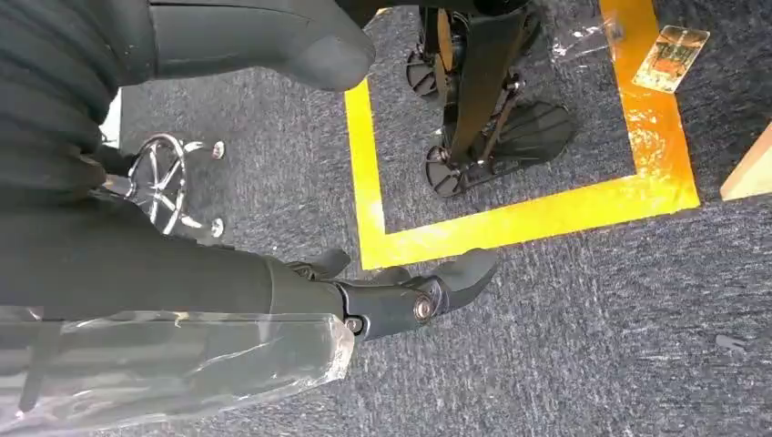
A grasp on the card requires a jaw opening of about 5.4cm.
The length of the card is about 8.6cm.
